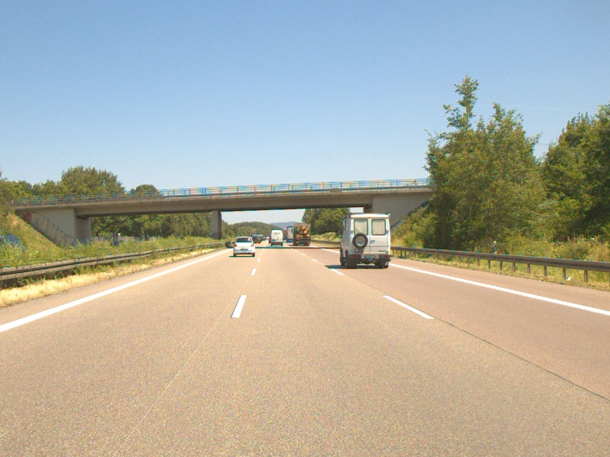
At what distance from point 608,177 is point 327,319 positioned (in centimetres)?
3611

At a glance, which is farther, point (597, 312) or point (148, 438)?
point (597, 312)

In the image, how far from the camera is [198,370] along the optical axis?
923 cm

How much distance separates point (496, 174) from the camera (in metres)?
54.9

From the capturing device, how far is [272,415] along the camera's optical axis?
6.92 meters

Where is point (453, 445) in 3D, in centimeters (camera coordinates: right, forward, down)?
(111, 604, 155)

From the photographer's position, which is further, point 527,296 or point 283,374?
point 527,296

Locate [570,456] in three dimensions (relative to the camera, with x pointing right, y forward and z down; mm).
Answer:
(1852, 5665, 1519)

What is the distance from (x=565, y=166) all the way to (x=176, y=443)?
214ft

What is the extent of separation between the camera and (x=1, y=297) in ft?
61.9

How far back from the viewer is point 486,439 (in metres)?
6.10

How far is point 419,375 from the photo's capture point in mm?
8920

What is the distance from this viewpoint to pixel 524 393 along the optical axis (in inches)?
312

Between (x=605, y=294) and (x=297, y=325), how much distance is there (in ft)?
35.7

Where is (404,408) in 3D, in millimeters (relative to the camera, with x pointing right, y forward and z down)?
(892, 7214, 1537)

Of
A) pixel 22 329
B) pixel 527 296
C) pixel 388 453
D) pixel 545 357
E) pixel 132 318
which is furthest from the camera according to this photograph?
pixel 527 296

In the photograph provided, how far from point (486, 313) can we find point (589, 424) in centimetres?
970

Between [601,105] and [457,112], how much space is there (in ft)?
42.1

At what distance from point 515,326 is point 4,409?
928cm

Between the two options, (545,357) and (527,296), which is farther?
(527,296)

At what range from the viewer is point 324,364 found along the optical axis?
9.69m

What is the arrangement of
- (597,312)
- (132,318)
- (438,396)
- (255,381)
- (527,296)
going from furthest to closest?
(527,296)
(597,312)
(132,318)
(255,381)
(438,396)

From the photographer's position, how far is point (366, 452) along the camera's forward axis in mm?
5726
